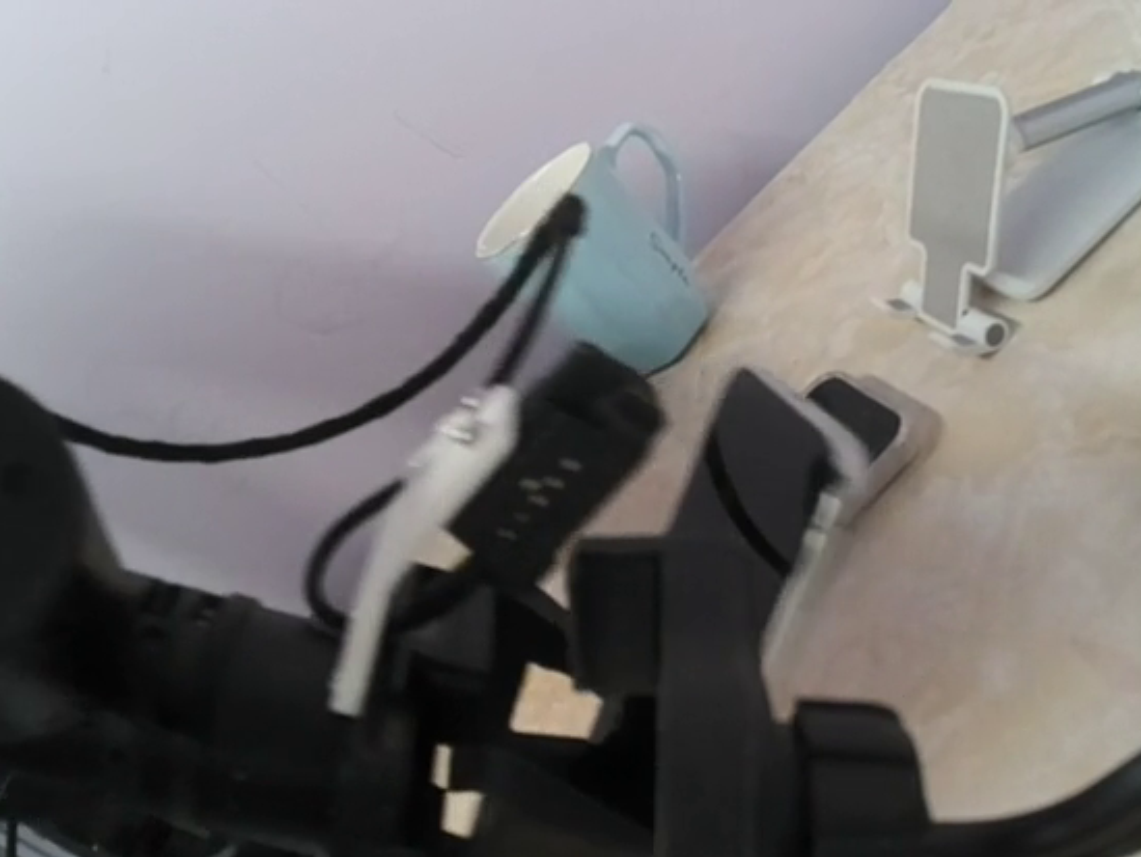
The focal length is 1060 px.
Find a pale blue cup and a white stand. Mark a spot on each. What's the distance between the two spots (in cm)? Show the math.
Pale blue cup: at (629, 299), depth ~ 53.3 cm
White stand: at (1127, 129), depth ~ 39.1 cm
Difference across the image ~ 20.6 cm
Depth difference = 53.3 - 39.1 = 14.2 cm
Distance = sqrt(difference across the image**2 + depth difference**2) = sqrt(20.6**2 + 14.2**2) = 25.0 cm
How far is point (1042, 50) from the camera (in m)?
0.50
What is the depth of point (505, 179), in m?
0.64
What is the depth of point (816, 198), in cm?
57.6
